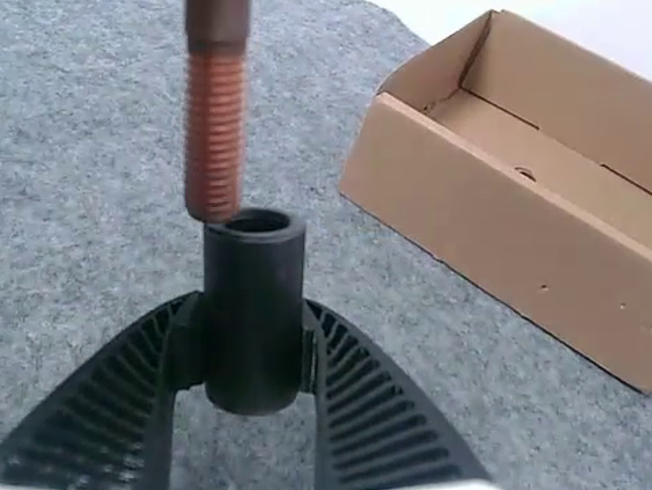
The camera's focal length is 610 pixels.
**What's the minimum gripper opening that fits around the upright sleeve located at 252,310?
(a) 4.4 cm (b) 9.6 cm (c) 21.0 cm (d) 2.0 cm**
d

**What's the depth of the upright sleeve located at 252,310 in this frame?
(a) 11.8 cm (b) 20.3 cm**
a

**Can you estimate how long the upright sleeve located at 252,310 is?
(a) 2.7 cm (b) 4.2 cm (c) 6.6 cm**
b

